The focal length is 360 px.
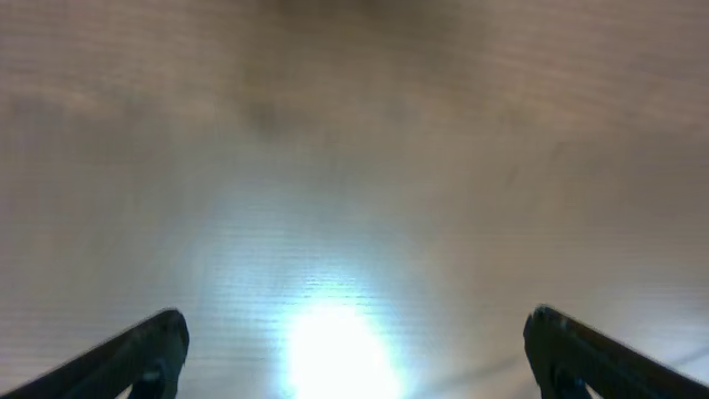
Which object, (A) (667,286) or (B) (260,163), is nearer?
(B) (260,163)

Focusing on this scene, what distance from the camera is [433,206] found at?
0.26 meters

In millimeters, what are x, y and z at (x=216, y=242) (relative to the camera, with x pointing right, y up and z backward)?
(-92, -27, -235)

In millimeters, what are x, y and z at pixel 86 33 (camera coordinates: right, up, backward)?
(-155, 95, -204)

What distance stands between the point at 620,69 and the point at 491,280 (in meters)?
0.18

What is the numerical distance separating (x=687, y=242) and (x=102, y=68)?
44.5cm

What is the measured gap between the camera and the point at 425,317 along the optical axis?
0.27 metres

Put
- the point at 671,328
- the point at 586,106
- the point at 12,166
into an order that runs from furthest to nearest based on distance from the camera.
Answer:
the point at 671,328, the point at 586,106, the point at 12,166

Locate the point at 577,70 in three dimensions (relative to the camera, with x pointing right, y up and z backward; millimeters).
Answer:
(158, 93, -256)

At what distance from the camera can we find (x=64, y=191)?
21.5cm

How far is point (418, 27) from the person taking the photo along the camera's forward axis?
9.17 inches

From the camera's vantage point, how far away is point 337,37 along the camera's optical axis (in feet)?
0.74

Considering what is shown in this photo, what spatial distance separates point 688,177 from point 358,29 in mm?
286

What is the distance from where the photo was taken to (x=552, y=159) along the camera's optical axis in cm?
26.4

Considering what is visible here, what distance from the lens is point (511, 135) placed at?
0.839 feet

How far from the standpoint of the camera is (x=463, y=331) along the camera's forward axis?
0.28m

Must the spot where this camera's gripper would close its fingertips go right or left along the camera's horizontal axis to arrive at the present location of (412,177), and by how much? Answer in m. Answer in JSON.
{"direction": "right", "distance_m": 0.039}

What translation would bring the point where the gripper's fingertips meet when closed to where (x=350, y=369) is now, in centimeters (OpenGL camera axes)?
(-0.4, -9.1, -16.9)

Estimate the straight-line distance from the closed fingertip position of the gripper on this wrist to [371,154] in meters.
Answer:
0.16

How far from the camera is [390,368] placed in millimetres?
270

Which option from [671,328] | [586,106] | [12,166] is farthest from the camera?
[671,328]

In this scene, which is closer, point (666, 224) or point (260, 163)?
point (260, 163)

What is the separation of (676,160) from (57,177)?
43.8 cm

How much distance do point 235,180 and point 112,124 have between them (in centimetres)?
7.8

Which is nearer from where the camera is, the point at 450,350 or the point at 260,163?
the point at 260,163

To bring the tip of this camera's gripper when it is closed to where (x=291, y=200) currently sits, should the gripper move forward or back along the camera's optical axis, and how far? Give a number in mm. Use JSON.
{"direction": "forward", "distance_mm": 143}

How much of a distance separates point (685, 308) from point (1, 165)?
511 millimetres
